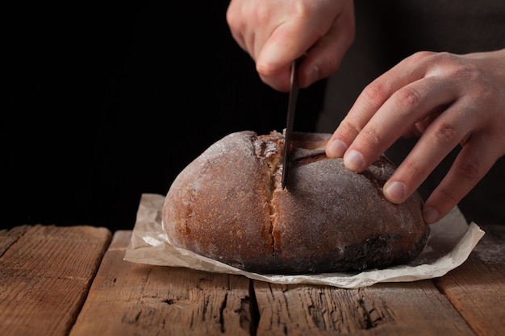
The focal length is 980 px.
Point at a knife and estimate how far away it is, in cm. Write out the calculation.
Location: (290, 121)
Opposite edges: (282, 187), (298, 58)
Span in pixels = √((298 - 282)² + (187 - 58)²) = 130 px
Physical span ≈ 9.9 cm
Distance from the camera = focal length × physical span / span in pixels = 980 × 9.9 / 130 = 74.6 cm
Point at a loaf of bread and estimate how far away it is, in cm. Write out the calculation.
Location: (290, 216)
Opposite edges: (167, 194), (428, 228)
Span in pixels = √((428 - 167)² + (228 - 194)²) = 263 px
Physical span ≈ 19.9 cm
Distance from the camera = focal length × physical span / span in pixels = 980 × 19.9 / 263 = 74.2 cm
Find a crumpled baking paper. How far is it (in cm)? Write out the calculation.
Location: (424, 266)
Opposite edges: (129, 246), (465, 259)
Span in pixels = √((465 - 129)² + (259 - 246)²) = 336 px
Physical span ≈ 26.4 cm
Distance from the camera = focal length × physical span / span in pixels = 980 × 26.4 / 336 = 77.0 cm
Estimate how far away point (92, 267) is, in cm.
77.2
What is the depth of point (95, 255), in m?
0.81
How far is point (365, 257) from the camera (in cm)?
74.3
